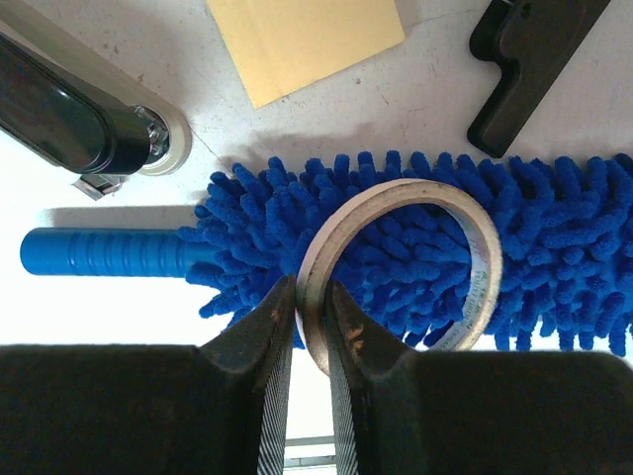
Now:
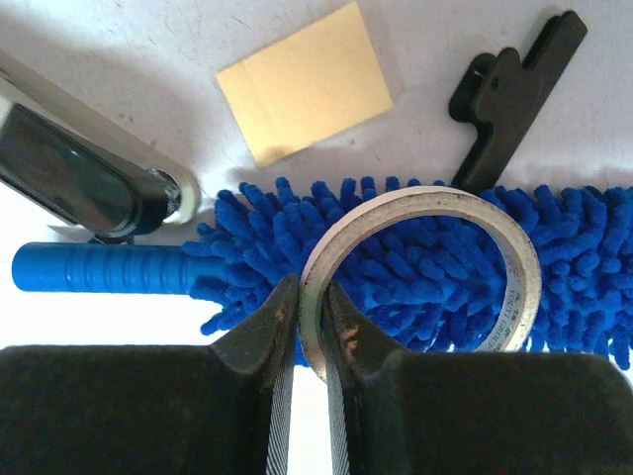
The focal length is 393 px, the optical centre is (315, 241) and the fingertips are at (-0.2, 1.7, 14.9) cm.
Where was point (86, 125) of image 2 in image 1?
[68, 56]
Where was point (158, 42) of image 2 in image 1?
out of view
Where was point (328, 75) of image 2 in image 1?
[332, 1]
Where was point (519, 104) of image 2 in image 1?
[554, 37]
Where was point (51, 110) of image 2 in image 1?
[28, 36]
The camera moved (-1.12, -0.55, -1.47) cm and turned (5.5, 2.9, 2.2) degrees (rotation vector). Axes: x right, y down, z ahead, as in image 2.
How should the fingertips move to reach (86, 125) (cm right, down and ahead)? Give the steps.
In image 1: (68, 56)
Lens distortion: small
Corrected for the turn = (68, 56) rotated by (-5.5, -2.9, -2.2) degrees = (43, 105)
Parallax in x = 43 - 86 = -43 px
Pixels from centre = 43 - 315 = -272 px
Depth = (focal length · move right - pixels from centre · move ahead) / parallax = (393 · (-1.12) - (-272) · (-1.47)) / (-43) = (-440.16 - 399.84) / (-43) = -840 / (-43) = 19.5 cm
Right of the camera = (x - centre x) · depth / focal length = (86 - 315) · 19.5 / 393 = -11.4 cm
Down from the camera = (y - centre y) · depth / focal length = (125 - 241) · 19.5 / 393 = -5.8 cm
From the fingertips = (right, down, depth) - fingertips = (-11.4, -5.8, 19.5) - (-0.2, 1.7, 14.9) = (-11.2, -7.5, 4.6) cm
Between the fingers? no
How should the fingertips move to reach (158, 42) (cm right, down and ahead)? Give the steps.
In image 1: out of view, so can't triangulate
Depth ≈ 19.3 cm
Right of the camera ≈ -7.8 cm
Down from the camera ≈ -9.9 cm
From the fingertips = (right, down, depth) - fingertips = (-7.8, -9.9, 19.3) - (-0.2, 1.7, 14.9) = (-7.6, -11.6, 4.4) cm
Between the fingers? no
